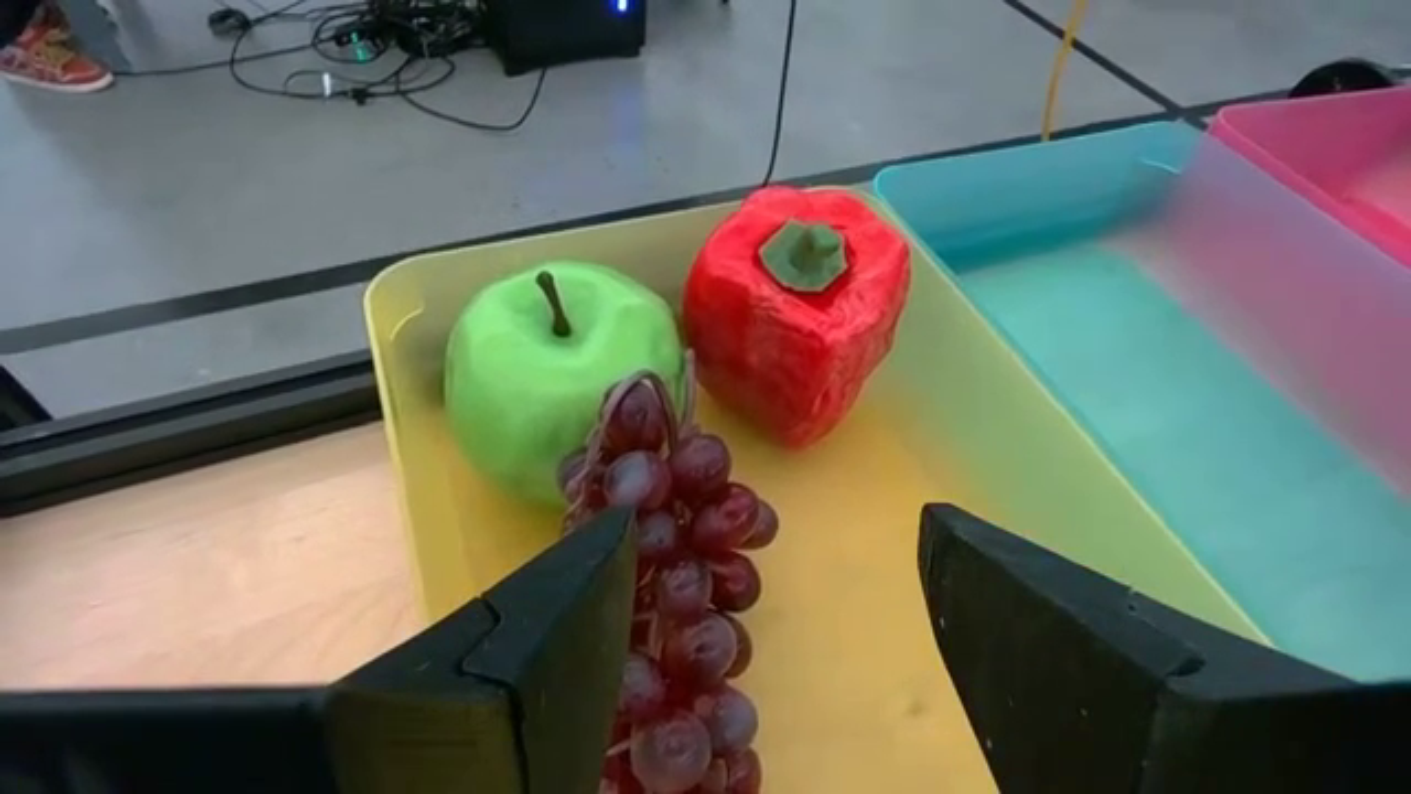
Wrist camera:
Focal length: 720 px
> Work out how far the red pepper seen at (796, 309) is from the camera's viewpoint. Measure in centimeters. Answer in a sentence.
Relative to the camera, the red pepper seen at (796, 309) sits at a depth of 22.1 cm.
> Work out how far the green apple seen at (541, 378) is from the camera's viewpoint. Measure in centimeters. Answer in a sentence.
Relative to the camera, the green apple seen at (541, 378) sits at a depth of 19.4 cm.
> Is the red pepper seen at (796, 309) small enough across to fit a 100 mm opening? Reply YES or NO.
YES
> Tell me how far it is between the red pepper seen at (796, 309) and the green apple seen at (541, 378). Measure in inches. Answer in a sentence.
The vector from the red pepper seen at (796, 309) to the green apple seen at (541, 378) has a length of 3.2 in.
